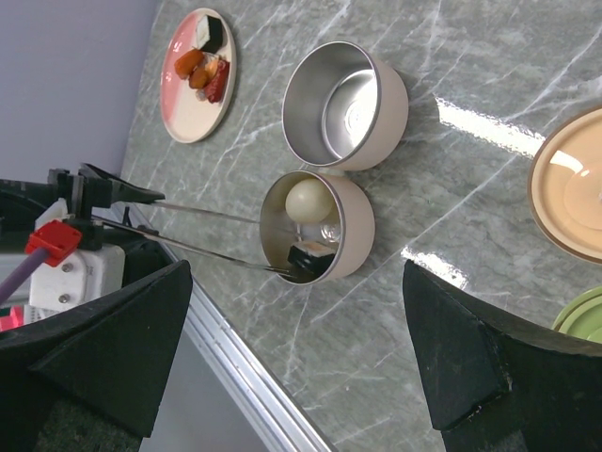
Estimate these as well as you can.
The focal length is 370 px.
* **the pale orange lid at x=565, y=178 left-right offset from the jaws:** 19.4 cm to the right.
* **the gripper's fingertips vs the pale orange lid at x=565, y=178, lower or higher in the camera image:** Lower.
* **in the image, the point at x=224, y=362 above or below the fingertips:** Below.
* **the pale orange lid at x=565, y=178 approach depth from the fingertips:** 11.8 cm.
